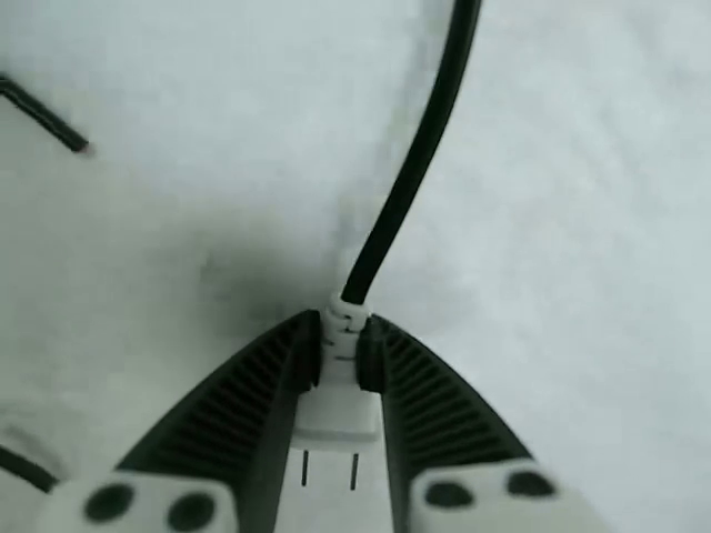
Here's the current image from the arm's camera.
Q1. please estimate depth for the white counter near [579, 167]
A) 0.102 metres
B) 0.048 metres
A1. A)

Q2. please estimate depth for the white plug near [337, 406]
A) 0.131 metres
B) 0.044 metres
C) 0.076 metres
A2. A)

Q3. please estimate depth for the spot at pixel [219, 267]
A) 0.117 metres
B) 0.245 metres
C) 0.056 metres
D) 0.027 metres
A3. A)

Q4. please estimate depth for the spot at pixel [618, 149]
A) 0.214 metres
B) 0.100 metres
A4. B)

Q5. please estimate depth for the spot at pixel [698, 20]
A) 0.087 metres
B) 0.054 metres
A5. A)

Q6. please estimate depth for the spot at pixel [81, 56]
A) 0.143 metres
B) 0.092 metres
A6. B)

